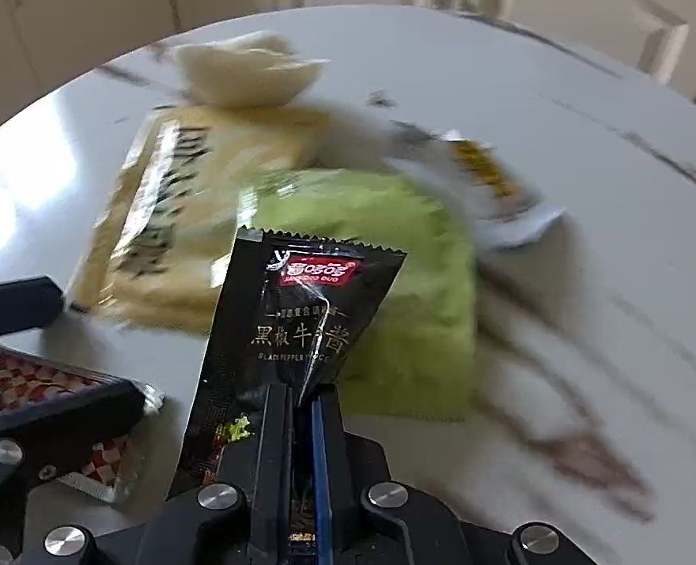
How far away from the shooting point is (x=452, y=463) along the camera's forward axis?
0.430 feet

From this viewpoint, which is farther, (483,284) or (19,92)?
(19,92)

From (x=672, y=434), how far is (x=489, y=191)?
0.116 m

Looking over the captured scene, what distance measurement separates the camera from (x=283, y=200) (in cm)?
16.5

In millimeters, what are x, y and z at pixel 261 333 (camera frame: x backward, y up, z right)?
(-119, -13, -21)

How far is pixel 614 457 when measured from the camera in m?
0.132

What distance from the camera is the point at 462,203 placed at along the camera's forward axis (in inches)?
6.95

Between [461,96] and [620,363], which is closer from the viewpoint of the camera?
[620,363]

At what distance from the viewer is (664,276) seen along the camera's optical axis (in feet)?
0.574

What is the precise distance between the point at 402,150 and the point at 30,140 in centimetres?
18.8

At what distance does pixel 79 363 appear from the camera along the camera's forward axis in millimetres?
141

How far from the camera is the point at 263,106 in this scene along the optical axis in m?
0.205

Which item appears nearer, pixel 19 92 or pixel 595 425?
pixel 595 425

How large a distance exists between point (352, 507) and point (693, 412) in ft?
0.462

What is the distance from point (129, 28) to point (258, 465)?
1.317m

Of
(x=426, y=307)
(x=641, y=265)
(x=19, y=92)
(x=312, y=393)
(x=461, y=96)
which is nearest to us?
(x=312, y=393)

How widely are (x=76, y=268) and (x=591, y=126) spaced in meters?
0.255

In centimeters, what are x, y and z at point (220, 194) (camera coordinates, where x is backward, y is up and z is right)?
(-17.6, 3.3, -4.7)

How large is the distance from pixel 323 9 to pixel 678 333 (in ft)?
0.924

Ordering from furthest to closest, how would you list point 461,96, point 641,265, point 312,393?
point 461,96, point 641,265, point 312,393

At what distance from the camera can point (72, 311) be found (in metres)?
0.151

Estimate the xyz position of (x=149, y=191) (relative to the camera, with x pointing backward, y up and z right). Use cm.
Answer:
(-18.2, 3.7, -7.9)

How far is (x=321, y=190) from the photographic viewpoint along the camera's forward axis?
0.166m
